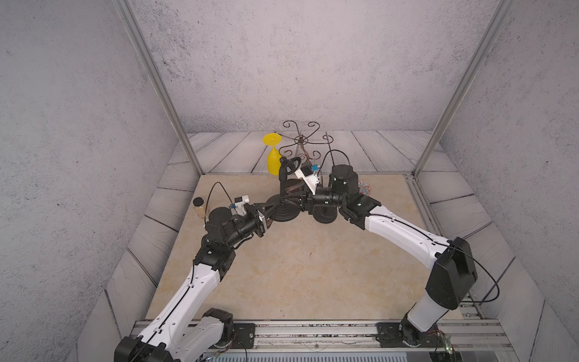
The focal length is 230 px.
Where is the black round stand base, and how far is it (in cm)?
(327, 214), 106.4 cm
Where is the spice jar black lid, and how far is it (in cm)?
(198, 201), 99.2 cm
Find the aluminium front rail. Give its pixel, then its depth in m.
(238, 337), 0.739 m
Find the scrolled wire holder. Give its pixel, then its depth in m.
(304, 141), 0.921 m
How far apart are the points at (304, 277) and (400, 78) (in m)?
0.865
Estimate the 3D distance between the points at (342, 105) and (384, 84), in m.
0.178
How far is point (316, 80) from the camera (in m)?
0.906
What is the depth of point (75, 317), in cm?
56.2
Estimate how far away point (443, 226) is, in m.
1.061
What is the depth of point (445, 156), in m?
1.035
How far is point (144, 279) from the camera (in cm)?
81.6
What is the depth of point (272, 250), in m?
0.953
